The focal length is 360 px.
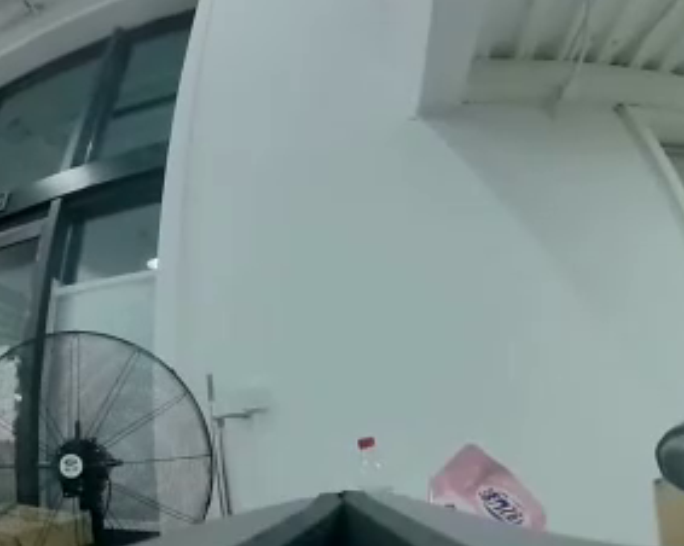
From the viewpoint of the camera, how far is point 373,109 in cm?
156.7

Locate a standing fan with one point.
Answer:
(83, 438)

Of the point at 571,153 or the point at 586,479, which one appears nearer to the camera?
the point at 586,479

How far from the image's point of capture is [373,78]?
1653 mm

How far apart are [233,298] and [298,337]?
28.0 centimetres

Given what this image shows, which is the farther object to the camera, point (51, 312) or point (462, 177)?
point (51, 312)

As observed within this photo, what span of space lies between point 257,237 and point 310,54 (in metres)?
1.097

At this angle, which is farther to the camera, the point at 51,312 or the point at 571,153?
the point at 51,312

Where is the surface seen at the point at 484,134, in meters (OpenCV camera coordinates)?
(0.614, -0.607, 1.492)

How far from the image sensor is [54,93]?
8.359ft

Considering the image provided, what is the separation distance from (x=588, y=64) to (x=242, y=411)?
2.229 metres

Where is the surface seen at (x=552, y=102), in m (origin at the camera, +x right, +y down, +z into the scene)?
(1.002, -0.830, 1.553)

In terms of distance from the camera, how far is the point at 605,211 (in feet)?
4.358

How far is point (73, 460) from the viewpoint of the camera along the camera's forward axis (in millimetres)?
783

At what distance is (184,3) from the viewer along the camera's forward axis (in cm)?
264.5

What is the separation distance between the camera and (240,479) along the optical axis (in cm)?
101.5

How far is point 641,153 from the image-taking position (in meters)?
1.458

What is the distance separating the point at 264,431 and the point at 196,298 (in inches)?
21.12
